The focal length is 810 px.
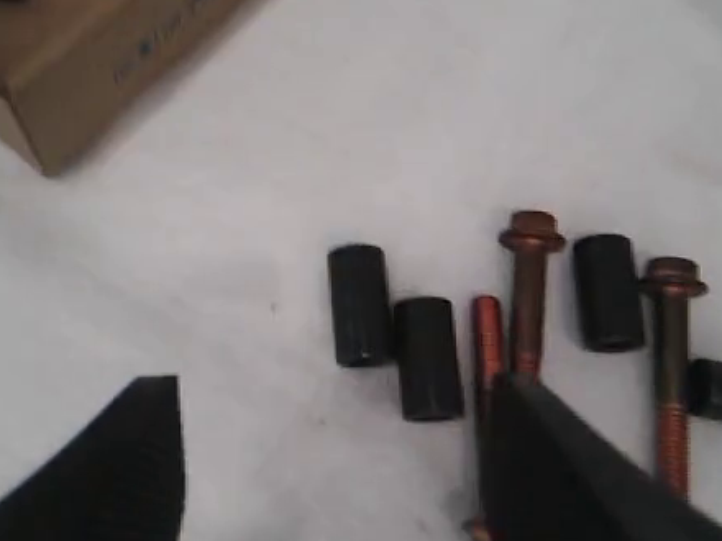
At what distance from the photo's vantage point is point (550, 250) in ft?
0.800

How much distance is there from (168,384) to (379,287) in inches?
4.85

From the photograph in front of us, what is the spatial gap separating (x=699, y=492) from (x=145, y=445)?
7.84 inches

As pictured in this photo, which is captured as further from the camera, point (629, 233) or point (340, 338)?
point (629, 233)

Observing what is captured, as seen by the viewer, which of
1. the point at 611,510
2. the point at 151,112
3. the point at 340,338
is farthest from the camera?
the point at 151,112

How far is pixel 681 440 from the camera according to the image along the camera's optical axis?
9.20 inches

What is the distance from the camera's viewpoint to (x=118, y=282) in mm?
228

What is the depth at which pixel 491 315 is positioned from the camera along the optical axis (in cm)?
23.6

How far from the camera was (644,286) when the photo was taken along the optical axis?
25.1 cm

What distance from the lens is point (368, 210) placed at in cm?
25.1

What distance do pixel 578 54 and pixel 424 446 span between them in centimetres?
14.8

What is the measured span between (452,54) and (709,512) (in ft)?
0.530

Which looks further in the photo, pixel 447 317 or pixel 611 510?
pixel 447 317

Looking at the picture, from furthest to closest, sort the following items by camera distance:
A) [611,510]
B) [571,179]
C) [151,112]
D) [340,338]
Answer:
[571,179] → [151,112] → [340,338] → [611,510]

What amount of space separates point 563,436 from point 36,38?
21.0 cm

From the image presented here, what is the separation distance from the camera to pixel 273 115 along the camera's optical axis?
254 millimetres

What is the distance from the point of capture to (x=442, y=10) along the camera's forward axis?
0.279m

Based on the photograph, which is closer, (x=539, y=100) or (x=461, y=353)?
(x=461, y=353)

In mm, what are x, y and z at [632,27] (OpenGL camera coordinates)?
(97, 88, -293)

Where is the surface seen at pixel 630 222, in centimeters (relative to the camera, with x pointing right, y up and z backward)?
(8.8, 1.6, -26.9)

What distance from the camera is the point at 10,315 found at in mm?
220

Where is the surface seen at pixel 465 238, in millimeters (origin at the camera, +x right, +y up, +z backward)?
(33, 10, -255)

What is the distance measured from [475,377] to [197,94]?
4.77 inches
